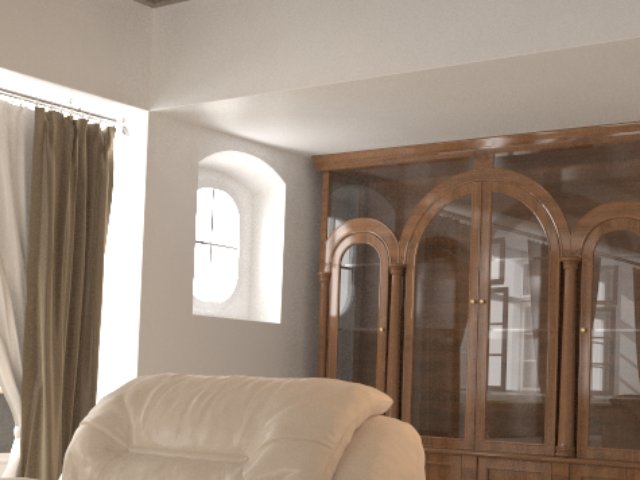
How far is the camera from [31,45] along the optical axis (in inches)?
227

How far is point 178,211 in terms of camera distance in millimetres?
6550

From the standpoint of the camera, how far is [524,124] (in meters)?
6.44

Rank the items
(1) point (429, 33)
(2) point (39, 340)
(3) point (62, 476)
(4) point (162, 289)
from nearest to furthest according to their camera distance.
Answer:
1. (3) point (62, 476)
2. (1) point (429, 33)
3. (2) point (39, 340)
4. (4) point (162, 289)

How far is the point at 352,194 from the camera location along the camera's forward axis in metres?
7.33

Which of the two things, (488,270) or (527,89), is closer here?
(527,89)

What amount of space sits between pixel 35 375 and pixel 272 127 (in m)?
1.94

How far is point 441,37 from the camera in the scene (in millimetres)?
5381

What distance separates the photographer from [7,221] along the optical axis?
580 centimetres

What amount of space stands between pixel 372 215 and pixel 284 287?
0.69 m

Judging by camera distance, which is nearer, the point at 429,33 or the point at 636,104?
the point at 429,33

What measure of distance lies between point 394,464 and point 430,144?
394 cm

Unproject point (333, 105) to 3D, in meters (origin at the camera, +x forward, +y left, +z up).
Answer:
(6.15, -0.07, 0.68)

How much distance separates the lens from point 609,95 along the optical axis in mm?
5758

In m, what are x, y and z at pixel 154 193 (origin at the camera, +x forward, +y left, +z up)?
(6.40, 0.89, 0.25)

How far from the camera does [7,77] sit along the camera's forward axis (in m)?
5.78

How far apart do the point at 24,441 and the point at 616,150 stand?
339 cm

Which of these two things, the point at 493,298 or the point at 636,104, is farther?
the point at 493,298

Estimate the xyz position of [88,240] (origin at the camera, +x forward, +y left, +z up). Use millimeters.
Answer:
(6158, 1198, -5)

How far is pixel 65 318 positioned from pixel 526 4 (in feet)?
8.90

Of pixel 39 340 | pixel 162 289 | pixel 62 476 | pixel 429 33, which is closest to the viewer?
pixel 62 476

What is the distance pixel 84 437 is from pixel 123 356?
2715mm

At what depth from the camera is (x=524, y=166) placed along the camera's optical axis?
667cm
